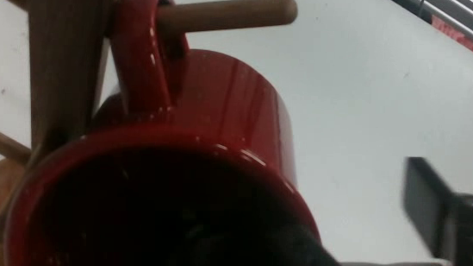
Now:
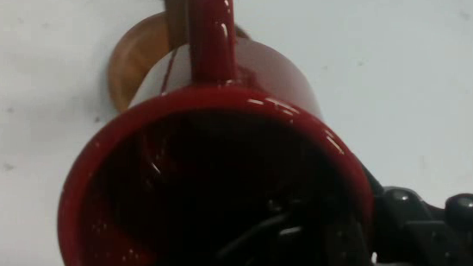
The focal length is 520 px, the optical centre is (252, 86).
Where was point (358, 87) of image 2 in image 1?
out of view
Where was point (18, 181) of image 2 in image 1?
out of view
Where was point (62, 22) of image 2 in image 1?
out of view
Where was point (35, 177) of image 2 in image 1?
out of view
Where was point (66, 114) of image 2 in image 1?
out of view
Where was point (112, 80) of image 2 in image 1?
out of view
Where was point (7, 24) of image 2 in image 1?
out of view
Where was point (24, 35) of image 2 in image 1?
out of view
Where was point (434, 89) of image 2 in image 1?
out of view
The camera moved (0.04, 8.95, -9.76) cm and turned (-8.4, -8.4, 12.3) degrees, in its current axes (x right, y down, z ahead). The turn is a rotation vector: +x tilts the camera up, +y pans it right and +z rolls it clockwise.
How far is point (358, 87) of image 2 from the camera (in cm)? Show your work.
In image 1: out of view, so can't triangulate
Depth by eye ≈ 52.5 cm
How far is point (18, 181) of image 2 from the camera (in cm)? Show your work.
In image 1: out of view, so can't triangulate
Depth by eye ≈ 45.2 cm
